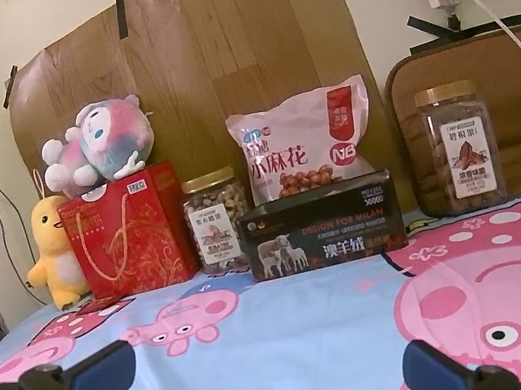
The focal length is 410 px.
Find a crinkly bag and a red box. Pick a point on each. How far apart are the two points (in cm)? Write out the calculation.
Crinkly bag: pixel (300, 145), depth ≈ 61.8 cm
Red box: pixel (126, 232), depth ≈ 64.9 cm
Gap across the image ≈ 31.2 cm
Depth gap = 64.9 - 61.8 = 3.1 cm
Total distance = √(gap across the image² + depth gap²) = √(31.2² + 3.1²) = 31.4 cm
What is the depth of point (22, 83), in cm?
75.4
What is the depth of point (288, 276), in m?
0.52
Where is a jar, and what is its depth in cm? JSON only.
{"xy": [457, 122], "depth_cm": 46.2}
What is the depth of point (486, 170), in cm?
46.6
